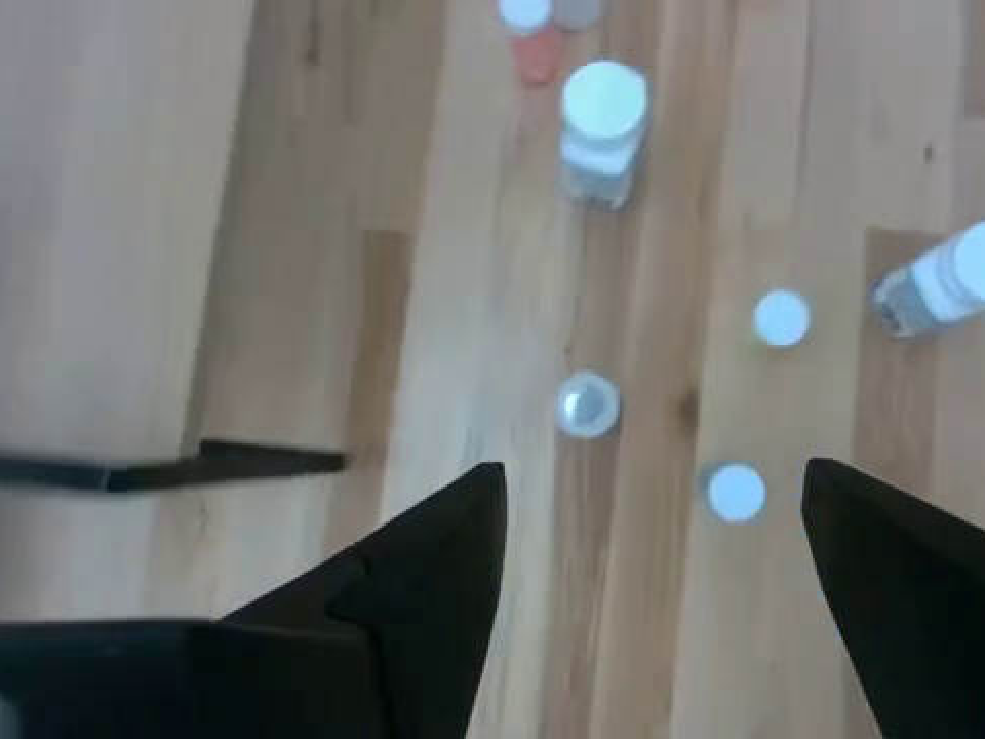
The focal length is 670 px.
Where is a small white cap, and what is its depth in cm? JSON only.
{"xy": [780, 308], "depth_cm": 32.3}
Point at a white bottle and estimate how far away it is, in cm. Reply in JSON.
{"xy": [971, 276], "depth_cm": 30.2}
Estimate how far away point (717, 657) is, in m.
0.368
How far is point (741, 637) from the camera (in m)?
0.369
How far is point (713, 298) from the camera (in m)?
0.387
